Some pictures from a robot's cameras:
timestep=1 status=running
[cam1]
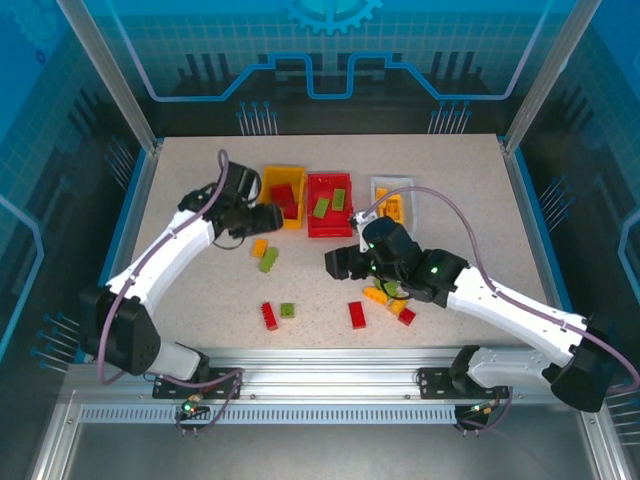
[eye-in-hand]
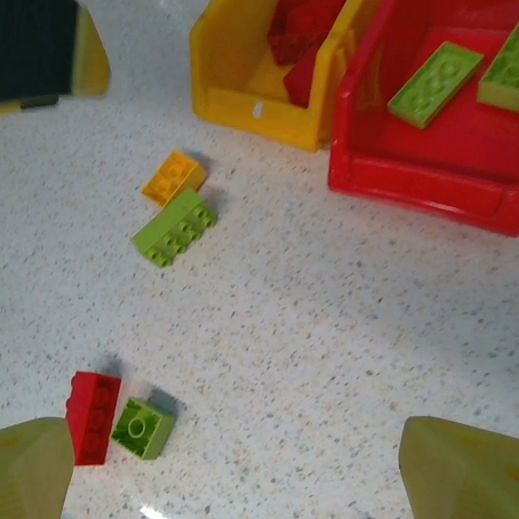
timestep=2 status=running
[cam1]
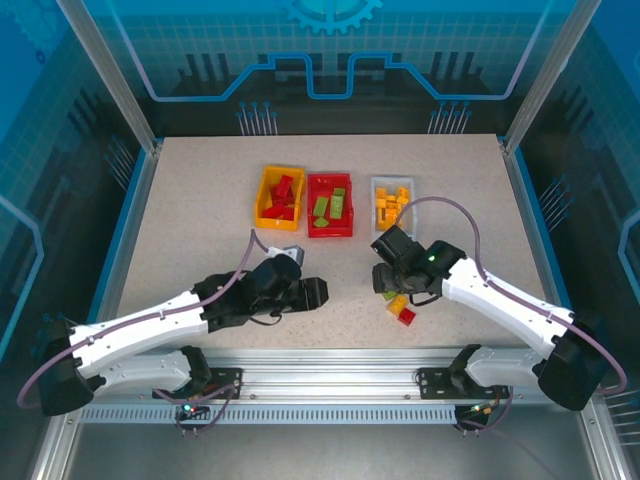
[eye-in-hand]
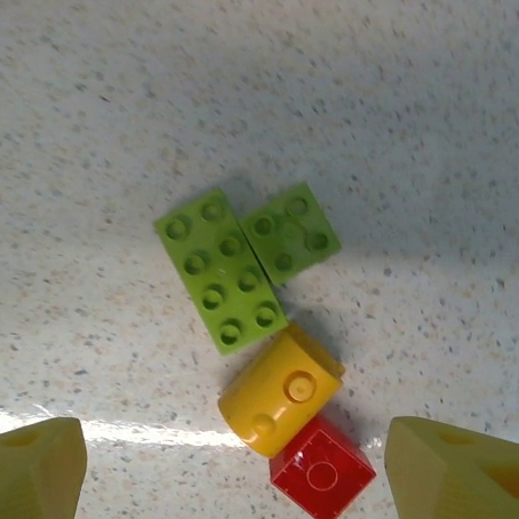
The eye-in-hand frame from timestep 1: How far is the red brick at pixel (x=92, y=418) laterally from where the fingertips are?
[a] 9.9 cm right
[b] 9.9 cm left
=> [b]
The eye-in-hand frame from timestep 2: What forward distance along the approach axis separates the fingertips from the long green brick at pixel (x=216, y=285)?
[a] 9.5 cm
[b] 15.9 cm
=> [a]
